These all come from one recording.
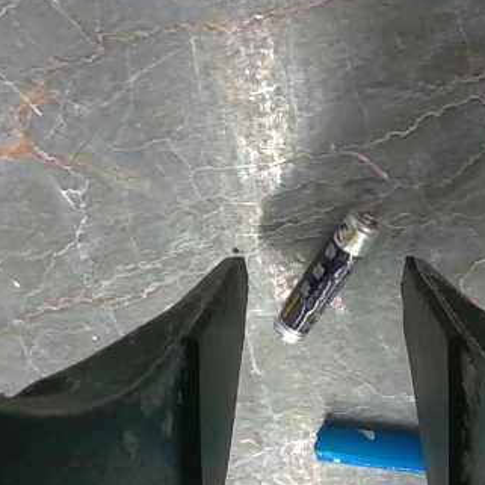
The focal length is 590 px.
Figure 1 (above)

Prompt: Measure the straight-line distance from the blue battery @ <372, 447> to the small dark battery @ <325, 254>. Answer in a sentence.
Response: Taking depth into account, the blue battery @ <372, 447> and the small dark battery @ <325, 254> are 2.5 in apart.

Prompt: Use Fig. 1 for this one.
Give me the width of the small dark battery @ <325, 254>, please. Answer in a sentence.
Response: The small dark battery @ <325, 254> has a width of 0.4 in.

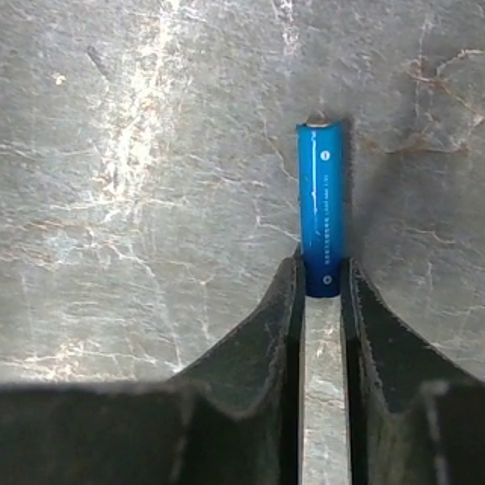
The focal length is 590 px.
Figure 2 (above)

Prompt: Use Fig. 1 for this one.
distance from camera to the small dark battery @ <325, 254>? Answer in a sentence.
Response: The distance from the camera to the small dark battery @ <325, 254> comes out to 6.1 in.

